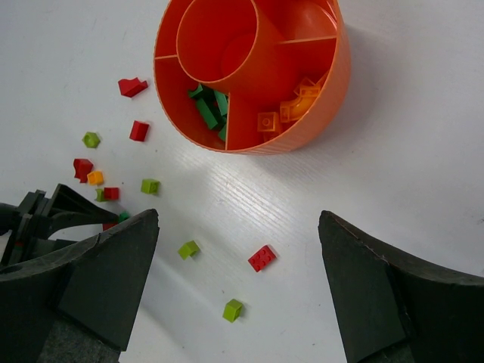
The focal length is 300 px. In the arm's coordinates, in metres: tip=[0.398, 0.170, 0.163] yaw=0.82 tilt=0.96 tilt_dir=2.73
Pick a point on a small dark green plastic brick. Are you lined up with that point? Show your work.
Small dark green plastic brick: pixel (91, 140)
Where the gripper would land if it went straight down: (312, 200)
Gap right in the image ≈ -0.300 m
Gap up in the image ≈ 0.075 m
Image right, in the arm's axes = (cos(yaw), sin(yaw)) = (cos(0.82), sin(0.82)) = (0.682, 0.731)
Image up, in the arm's axes = (-sin(yaw), cos(yaw)) = (-0.731, 0.682)
Move = gap right · image right + gap up · image up = -0.300 · (0.682, 0.731) + 0.075 · (-0.731, 0.682) = (-0.259, -0.168) m
Goal = tip + move = (0.398, 0.170) + (-0.259, -0.168) = (0.139, 0.002) m
Length of the move = √((-0.259)² + (-0.168)²) = 0.309 m
Lined up (within 0.02 m)? 0.309 ≥ 0.02, so no
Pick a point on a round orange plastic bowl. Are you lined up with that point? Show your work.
Round orange plastic bowl: pixel (215, 39)
Where the gripper would land if it went straight down: (312, 200)
Gap right in the image ≈ -0.055 m
Gap up in the image ≈ 0.129 m
Image right, in the arm's axes = (cos(yaw), sin(yaw)) = (cos(0.82), sin(0.82)) = (0.682, 0.731)
Image up, in the arm's axes = (-sin(yaw), cos(yaw)) = (-0.731, 0.682)
Move = gap right · image right + gap up · image up = -0.055 · (0.682, 0.731) + 0.129 · (-0.731, 0.682) = (-0.132, 0.048) m
Goal = tip + move = (0.398, 0.170) + (-0.132, 0.048) = (0.266, 0.218) m
Length of the move = √((-0.132)² + 0.048²) = 0.140 m
Lined up (within 0.02 m)? 0.140 ≥ 0.02, so no
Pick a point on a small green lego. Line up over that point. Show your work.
Small green lego: pixel (234, 306)
Where the gripper would land if it went straight down: (312, 200)
Gap right in the image ≈ -0.080 m
Gap up in the image ≈ -0.113 m
Image right, in the arm's axes = (cos(yaw), sin(yaw)) = (cos(0.82), sin(0.82)) = (0.682, 0.731)
Image up, in the arm's axes = (-sin(yaw), cos(yaw)) = (-0.731, 0.682)
Move = gap right · image right + gap up · image up = -0.080 · (0.682, 0.731) + (-0.113) · (-0.731, 0.682) = (0.028, -0.136) m
Goal = tip + move = (0.398, 0.170) + (0.028, -0.136) = (0.426, 0.034) m
Length of the move = √(0.028² + (-0.136)²) = 0.139 m
Lined up before the move (within 0.02 m)? 0.139 ≥ 0.02, so no
